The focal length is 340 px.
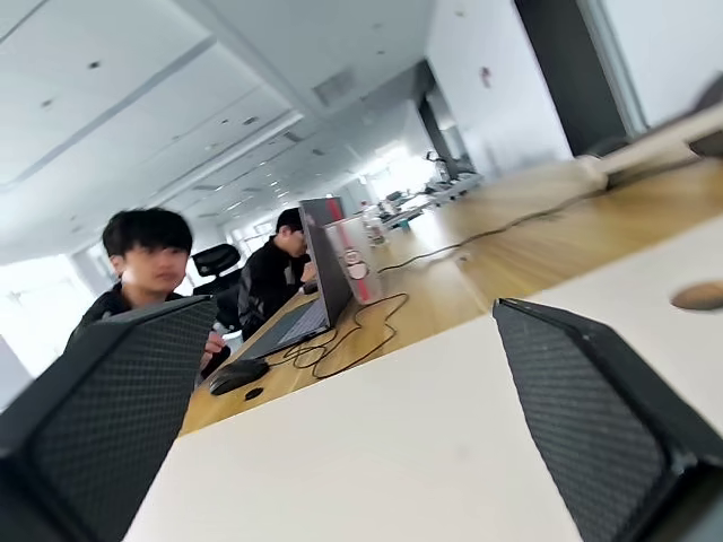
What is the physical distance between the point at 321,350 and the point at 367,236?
0.754ft

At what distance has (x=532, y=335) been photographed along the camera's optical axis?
0.076 meters

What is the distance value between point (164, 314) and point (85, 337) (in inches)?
0.57

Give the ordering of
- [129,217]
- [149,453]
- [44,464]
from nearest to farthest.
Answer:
[44,464], [149,453], [129,217]

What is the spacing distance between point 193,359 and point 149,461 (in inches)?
0.94

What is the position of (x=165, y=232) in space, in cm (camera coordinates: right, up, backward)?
(-50.3, 14.6, -87.4)

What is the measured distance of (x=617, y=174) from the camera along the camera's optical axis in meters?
0.602

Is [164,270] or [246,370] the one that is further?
[164,270]

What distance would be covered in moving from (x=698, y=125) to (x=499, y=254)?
306 millimetres

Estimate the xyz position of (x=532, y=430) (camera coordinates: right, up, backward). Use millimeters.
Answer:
(39, -33, -79)

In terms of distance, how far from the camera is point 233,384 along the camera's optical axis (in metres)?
0.590

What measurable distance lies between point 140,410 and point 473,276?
0.532 m

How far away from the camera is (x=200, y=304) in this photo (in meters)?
0.088

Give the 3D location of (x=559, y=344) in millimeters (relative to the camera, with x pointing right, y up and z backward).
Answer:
(38, -11, -66)

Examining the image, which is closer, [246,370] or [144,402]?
[144,402]

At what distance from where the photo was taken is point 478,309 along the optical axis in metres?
0.415

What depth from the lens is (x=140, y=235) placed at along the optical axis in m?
0.856

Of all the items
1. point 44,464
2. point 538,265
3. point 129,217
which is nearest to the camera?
point 44,464

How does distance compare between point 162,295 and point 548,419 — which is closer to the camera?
point 548,419

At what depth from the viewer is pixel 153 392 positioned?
68mm

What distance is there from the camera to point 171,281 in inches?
35.09

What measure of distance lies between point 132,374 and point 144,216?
0.972 metres

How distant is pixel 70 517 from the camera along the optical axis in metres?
0.048
